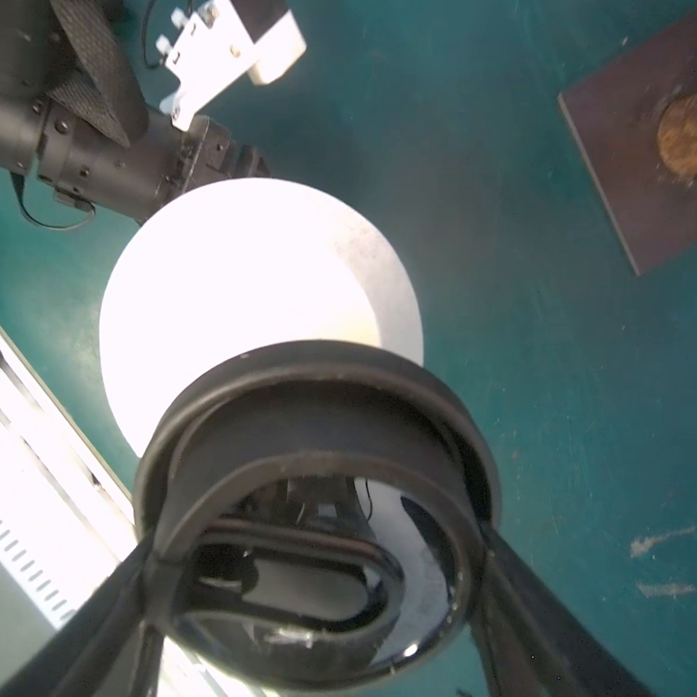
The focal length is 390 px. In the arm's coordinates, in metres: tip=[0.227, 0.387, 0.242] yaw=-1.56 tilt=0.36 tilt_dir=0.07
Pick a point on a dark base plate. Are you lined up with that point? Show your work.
Dark base plate: at (664, 211)
Spot straight below the gripper: (312, 377)
Offset right in the image ≈ 0.267 m
Offset up in the image ≈ 0.124 m
Image right, in the arm's axes = (cos(yaw), sin(yaw)) = (cos(-1.56), sin(-1.56)) = (0.011, -1.000)
Image up, in the arm's axes = (-sin(yaw), cos(yaw)) = (1.000, 0.011)
Move = offset right · image right + offset up · image up = 0.267 · (0.011, -1.000) + 0.124 · (1.000, 0.011) = (0.127, -0.266) m
New position = tip + move = (0.227, 0.387) + (0.127, -0.266) = (0.354, 0.121) m
Distance to move = √(0.127² + (-0.266)²) = 0.295 m
Lined up (within 0.02 m)? 0.295 ≥ 0.02, so no
